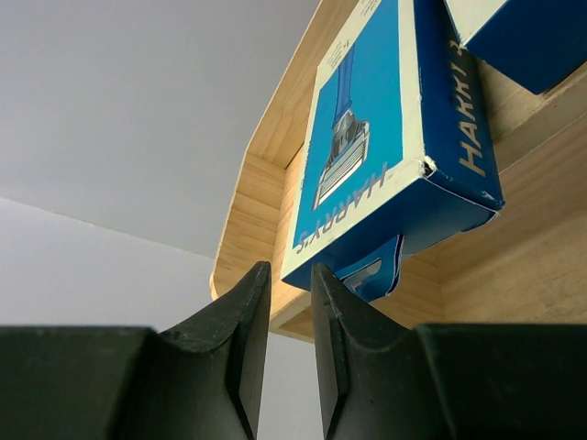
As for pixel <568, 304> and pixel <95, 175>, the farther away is pixel <95, 175>.
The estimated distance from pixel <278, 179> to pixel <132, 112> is 0.28 m.
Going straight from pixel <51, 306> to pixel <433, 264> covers 0.67 m.
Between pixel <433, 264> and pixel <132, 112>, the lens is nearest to pixel <433, 264>.
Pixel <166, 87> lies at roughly 0.50 m from the camera.
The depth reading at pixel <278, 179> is 0.41 m.
